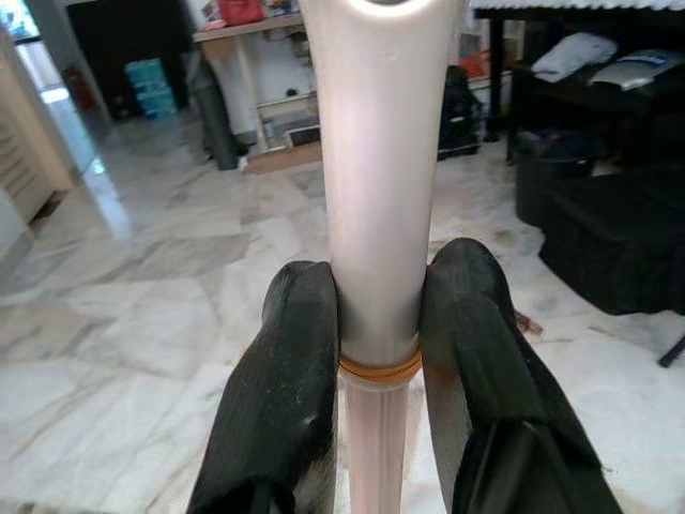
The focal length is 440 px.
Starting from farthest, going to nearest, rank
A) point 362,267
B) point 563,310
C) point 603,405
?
point 563,310 > point 603,405 > point 362,267

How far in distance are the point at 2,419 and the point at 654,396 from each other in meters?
1.529

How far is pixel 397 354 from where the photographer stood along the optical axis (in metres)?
0.097

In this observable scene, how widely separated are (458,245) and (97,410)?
1.235 meters

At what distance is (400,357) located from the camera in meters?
0.097

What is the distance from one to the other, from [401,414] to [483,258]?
0.052 metres

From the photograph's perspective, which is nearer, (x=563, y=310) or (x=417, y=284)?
(x=417, y=284)

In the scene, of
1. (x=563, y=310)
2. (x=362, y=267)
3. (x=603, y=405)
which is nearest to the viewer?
(x=362, y=267)

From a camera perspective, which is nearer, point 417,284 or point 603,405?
point 417,284

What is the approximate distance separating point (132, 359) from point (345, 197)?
4.345ft

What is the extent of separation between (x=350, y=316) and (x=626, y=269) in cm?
114.0

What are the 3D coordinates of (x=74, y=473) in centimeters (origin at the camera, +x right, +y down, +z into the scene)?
(-59.4, 47.9, 94.6)

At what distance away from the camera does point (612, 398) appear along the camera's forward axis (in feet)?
2.964

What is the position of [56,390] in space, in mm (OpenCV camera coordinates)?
(-776, 363, 1157)

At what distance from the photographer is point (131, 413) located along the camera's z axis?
105.6 centimetres

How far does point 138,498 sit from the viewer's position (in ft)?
2.902

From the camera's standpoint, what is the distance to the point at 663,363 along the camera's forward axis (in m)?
0.945

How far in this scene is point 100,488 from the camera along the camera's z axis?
0.911 m

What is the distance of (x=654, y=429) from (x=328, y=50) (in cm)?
105.7

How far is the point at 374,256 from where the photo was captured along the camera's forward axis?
8.3cm

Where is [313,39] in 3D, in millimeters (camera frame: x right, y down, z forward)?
(-5, -34, 69)

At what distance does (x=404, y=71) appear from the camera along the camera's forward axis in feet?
0.217

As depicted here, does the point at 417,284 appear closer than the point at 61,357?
Yes
